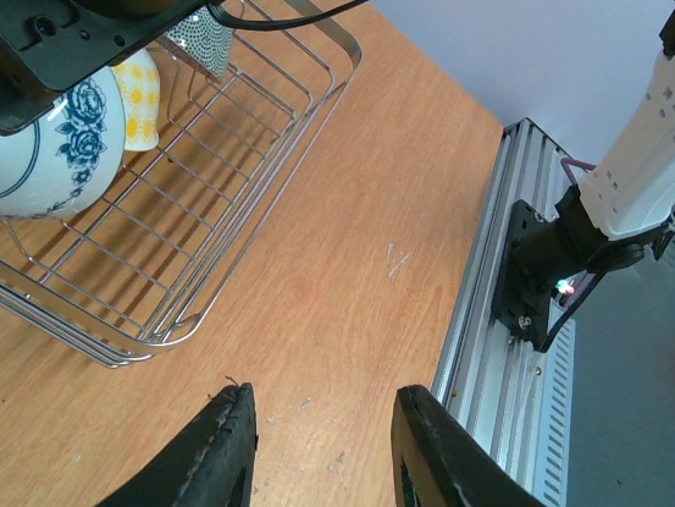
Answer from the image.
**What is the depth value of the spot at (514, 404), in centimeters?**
approximately 45.8 cm

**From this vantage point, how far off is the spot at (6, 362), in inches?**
approximately 10.2 in

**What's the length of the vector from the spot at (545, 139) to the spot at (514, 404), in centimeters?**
approximately 47.9 cm

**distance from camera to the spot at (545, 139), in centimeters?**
approximately 76.8 cm

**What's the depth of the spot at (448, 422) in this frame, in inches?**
approximately 3.0 in

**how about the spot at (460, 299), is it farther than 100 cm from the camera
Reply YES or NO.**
NO

